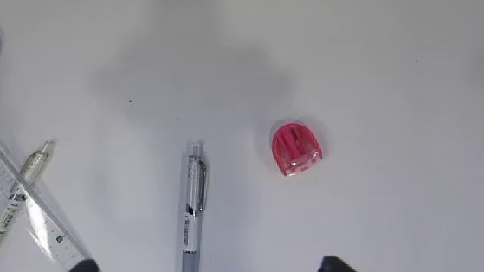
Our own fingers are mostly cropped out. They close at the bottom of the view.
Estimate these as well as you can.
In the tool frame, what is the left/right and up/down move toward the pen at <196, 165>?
left: 0.3cm, down: 6.7cm
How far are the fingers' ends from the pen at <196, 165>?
about 25.2cm
